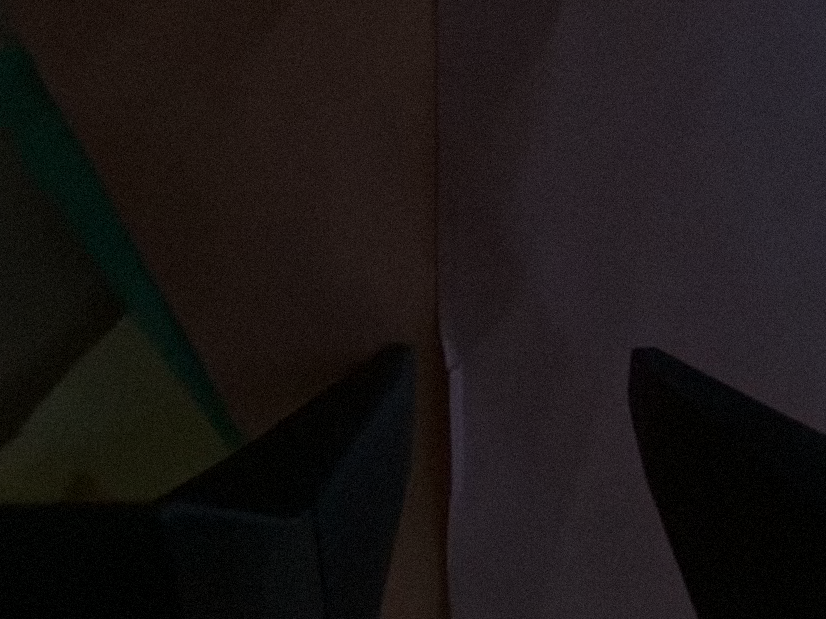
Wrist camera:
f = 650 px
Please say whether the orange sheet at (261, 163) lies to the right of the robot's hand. No
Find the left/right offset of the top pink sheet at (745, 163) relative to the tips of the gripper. The TCP must translate sideways to align with the top pink sheet at (745, 163), by 2.1 inches right.
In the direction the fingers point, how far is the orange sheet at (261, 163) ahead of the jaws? Ignoring sideways offset, the orange sheet at (261, 163) is ahead of the fingertips along the tool axis by 0.2 inches.
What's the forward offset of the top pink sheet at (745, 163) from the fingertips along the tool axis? The along-axis distance from the fingertips to the top pink sheet at (745, 163) works out to 2.1 inches.
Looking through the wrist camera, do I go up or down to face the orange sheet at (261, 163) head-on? For the fingers to point right at the orange sheet at (261, 163), the wrist-cam view says move up.
